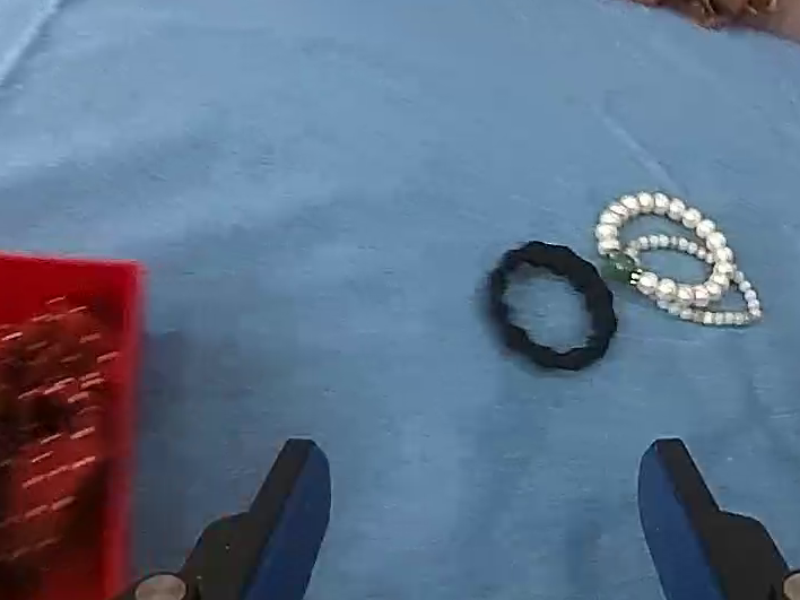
Given a 10 cm finger opening, is the black scrunchie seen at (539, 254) too wide? (Y/N)
N
Considering only horizontal position, should the black scrunchie be moved right or left to be centred in the frame?
Left
